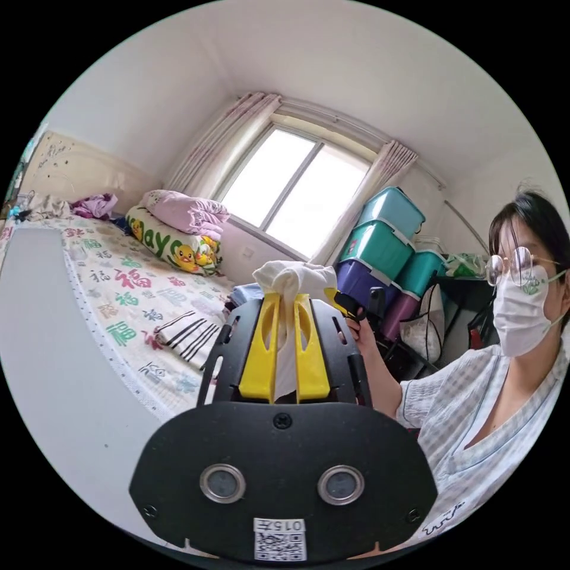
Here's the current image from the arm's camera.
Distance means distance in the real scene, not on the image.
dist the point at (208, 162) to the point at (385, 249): 1.98 m
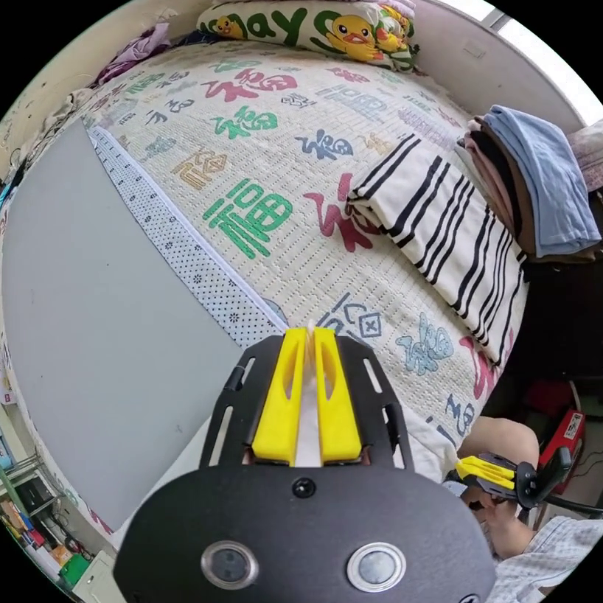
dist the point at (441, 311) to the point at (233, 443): 0.30 m
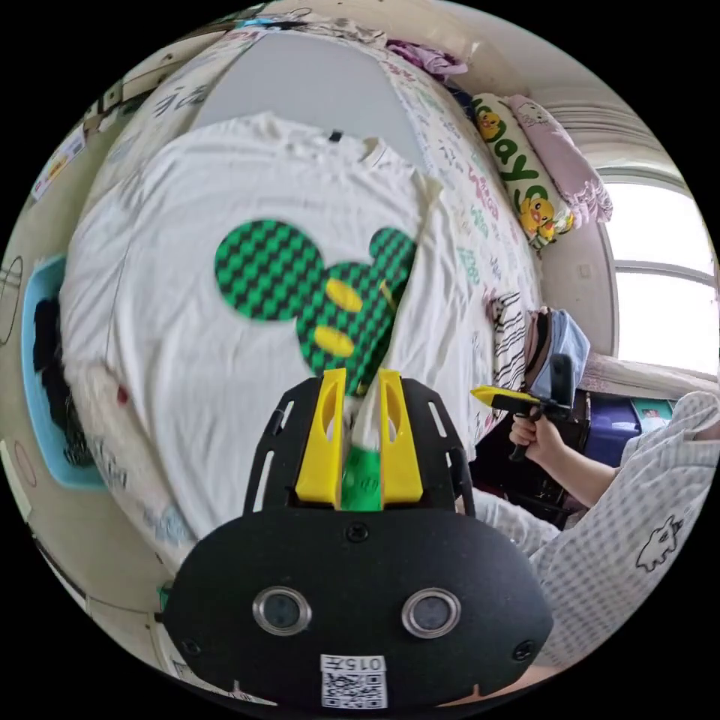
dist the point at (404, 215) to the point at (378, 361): 0.24 m
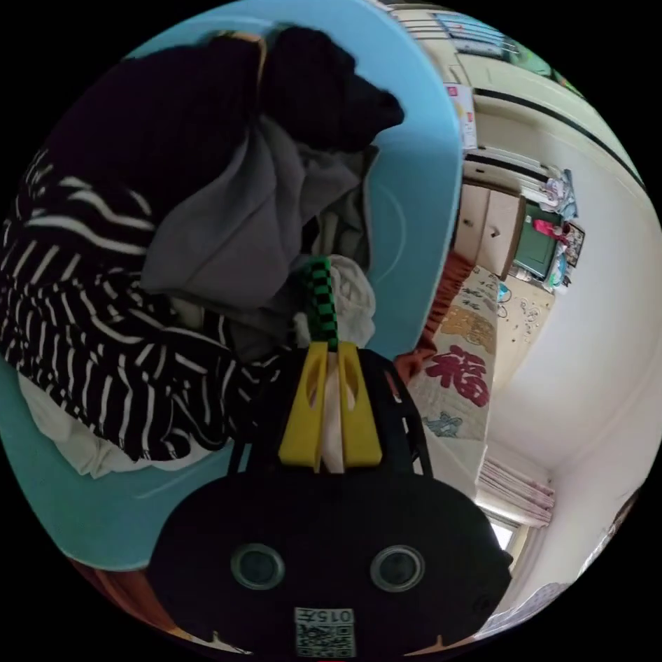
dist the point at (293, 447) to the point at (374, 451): 0.03 m
